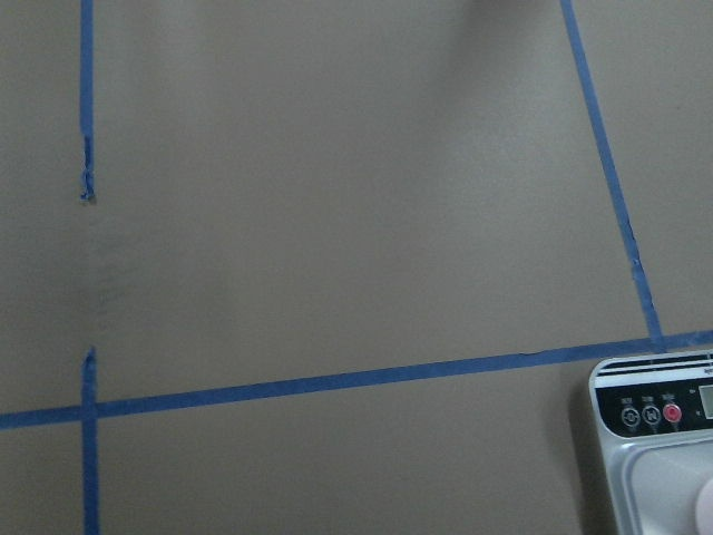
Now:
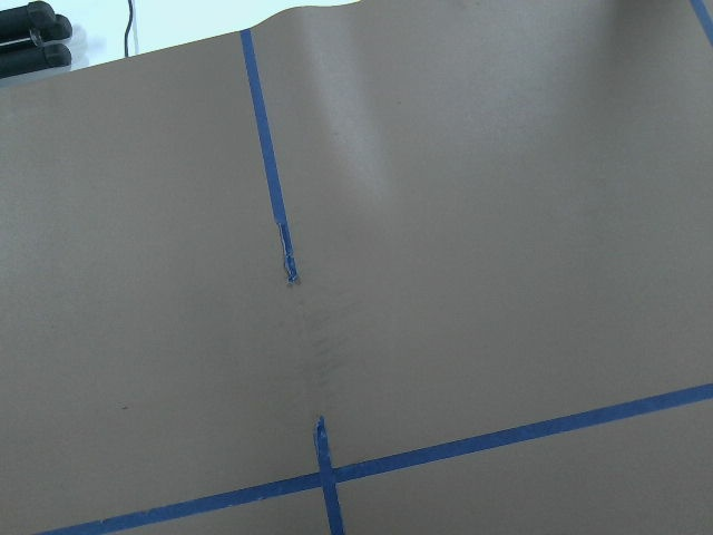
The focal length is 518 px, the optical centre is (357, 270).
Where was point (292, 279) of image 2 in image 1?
[86, 197]
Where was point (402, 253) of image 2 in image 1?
[213, 185]
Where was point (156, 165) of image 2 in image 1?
out of view
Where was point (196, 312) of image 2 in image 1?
out of view
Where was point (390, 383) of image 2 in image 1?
[174, 321]
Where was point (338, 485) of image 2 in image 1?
[98, 421]
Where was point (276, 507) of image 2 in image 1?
[27, 437]
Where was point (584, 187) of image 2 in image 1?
[415, 143]
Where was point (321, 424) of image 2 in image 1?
[91, 354]
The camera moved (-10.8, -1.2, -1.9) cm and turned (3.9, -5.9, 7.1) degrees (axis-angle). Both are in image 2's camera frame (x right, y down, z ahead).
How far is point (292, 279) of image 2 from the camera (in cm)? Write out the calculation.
In image 1: (86, 197)
Lens distortion: small
Corrected for the turn = (86, 197) rotated by (-3.9, 5.9, -7.1) degrees = (147, 264)
Disparity in x = 147 - 292 = -145 px
Pixels from centre = 147 - 357 = -210 px
Depth = (focal length * move right - pixels from centre * move ahead) / disparity = (518 * (-10.8) - (-210) * (-1.9)) / (-145) = (-5594.4 - 399) / (-145) = -5993.4 / (-145) = 41.3 cm
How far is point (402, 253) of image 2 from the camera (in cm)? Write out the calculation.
In image 1: (213, 185)
Lens distortion: small
Corrected for the turn = (213, 185) rotated by (-3.9, 5.9, -7.1) degrees = (263, 237)
Disparity in x = 263 - 402 = -139 px
Pixels from centre = 263 - 357 = -94 px
Depth = (focal length * move right - pixels from centre * move ahead) / disparity = (518 * (-10.8) - (-94) * (-1.9)) / (-139) = (-5594.4 - 178.6) / (-139) = -5773 / (-139) = 41.5 cm
